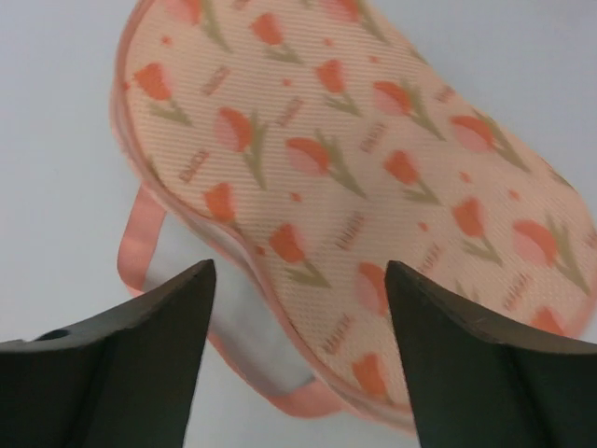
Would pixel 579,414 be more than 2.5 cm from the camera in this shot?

Yes

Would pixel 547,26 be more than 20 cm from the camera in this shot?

Yes

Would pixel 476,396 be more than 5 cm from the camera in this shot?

Yes

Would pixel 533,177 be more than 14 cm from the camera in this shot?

Yes

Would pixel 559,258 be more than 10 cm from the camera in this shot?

Yes

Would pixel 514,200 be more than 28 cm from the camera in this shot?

No

